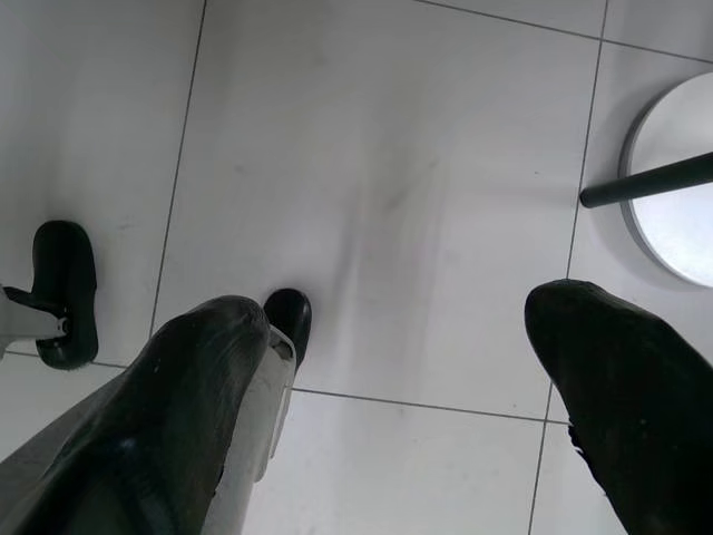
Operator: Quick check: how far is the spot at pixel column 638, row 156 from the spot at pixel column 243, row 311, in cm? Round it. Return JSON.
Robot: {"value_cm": 71}
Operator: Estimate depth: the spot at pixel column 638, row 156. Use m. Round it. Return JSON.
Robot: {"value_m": 0.64}
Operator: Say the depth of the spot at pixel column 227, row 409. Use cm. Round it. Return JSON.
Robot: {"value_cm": 8}
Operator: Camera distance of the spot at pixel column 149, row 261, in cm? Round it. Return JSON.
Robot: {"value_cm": 59}
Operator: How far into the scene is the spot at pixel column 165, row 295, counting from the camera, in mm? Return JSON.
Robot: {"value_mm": 595}
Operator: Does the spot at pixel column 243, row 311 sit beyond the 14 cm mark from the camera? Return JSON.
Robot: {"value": false}
